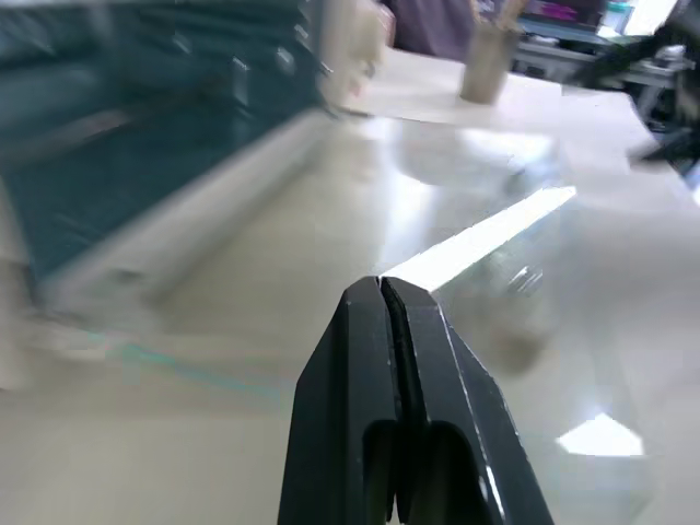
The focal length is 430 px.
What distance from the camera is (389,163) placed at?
37.0cm

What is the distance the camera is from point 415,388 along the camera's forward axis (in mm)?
61

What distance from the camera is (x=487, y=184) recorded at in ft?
1.165

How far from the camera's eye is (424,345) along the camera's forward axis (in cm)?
6.8

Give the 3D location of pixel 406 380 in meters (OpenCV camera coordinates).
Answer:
(0.008, 0.017, 0.063)

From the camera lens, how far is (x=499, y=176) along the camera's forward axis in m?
0.369

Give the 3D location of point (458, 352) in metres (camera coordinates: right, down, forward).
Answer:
(0.017, 0.014, 0.068)

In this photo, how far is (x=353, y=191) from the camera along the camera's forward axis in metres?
0.324

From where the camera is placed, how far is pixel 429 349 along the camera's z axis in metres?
0.067

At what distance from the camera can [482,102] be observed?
581 millimetres

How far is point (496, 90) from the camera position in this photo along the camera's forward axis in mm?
582

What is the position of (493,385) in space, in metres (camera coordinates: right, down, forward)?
(0.022, 0.018, 0.065)
